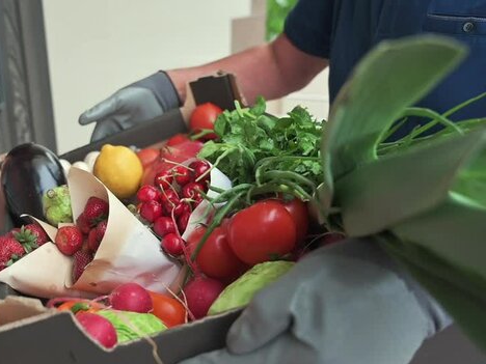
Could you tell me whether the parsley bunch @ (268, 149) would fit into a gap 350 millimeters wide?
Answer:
Yes.
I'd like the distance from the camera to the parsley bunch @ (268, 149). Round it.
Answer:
Approximately 107 centimeters.
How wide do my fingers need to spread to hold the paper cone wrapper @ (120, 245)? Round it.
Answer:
Around 11 centimeters across.
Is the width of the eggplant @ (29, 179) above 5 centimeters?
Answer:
Yes.
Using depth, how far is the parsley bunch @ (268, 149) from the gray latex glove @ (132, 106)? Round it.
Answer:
They're about 45 centimeters apart.
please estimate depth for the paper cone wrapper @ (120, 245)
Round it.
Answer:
100 centimeters from the camera.
